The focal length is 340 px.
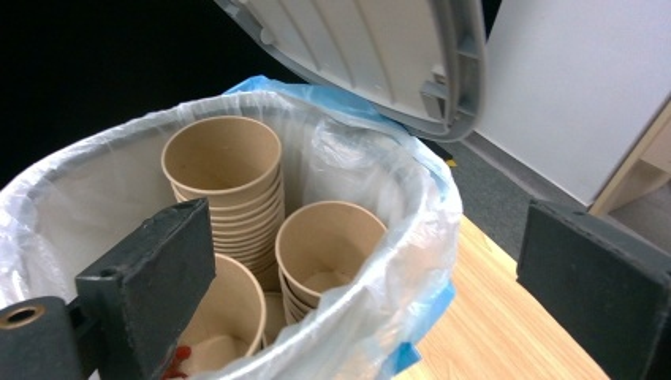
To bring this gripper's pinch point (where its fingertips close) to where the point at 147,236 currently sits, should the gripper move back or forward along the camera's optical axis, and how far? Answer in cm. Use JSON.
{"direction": "back", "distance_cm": 4.1}

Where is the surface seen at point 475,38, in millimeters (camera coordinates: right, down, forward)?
(45, -48, 107)

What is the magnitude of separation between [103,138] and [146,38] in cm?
87.4

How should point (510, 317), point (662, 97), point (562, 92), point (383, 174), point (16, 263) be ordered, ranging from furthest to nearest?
point (562, 92) → point (662, 97) → point (510, 317) → point (383, 174) → point (16, 263)

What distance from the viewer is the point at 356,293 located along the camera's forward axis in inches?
5.54

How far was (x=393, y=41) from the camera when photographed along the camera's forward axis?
0.153 meters

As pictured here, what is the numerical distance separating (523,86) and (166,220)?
1.673m

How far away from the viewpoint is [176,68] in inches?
39.34

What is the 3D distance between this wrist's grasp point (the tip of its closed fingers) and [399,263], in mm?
57

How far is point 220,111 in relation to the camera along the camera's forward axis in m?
0.262

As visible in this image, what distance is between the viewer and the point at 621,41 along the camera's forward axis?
3.661 feet

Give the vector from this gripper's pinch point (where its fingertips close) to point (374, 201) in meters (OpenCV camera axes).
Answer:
(0.019, -0.001, 0.128)

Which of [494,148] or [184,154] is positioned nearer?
[184,154]

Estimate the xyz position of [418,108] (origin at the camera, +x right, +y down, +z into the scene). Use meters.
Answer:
(0.047, -0.046, 0.192)

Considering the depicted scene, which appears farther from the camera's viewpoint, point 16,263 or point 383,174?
point 383,174

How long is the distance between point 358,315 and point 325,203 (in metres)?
0.106

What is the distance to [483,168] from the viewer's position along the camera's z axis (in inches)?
64.28

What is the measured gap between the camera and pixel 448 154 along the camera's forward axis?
5.623 feet

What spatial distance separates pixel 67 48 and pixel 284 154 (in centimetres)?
90.4

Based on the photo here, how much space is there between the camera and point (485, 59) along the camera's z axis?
111mm

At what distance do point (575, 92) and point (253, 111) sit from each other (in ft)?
4.698

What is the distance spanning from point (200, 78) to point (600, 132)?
1.405 m

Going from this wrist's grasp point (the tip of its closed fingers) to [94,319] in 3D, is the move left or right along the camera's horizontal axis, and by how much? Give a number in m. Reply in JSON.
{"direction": "left", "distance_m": 0.051}

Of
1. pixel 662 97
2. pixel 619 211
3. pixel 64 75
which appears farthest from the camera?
pixel 619 211

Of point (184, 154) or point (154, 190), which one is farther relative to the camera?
point (154, 190)

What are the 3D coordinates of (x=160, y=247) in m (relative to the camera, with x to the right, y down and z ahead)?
(-0.034, 0.011, 0.068)

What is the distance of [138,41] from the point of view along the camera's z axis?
35.90 inches
